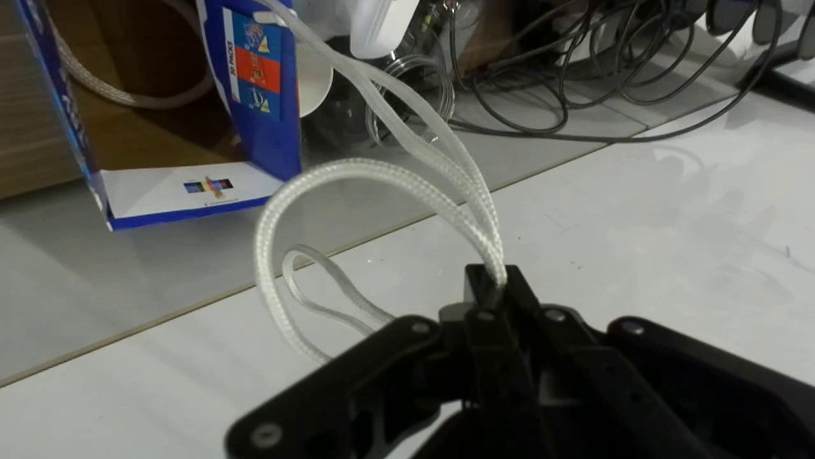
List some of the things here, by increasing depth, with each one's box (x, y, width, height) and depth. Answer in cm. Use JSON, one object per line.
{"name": "white plastic object", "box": [346, 0, 73, 59], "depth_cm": 37.5}
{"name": "blue cardboard box", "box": [17, 0, 284, 230], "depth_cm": 48.3}
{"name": "white paper cup", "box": [295, 43, 39, 75], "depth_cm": 52.1}
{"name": "black cable", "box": [552, 11, 115, 76], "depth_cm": 86.2}

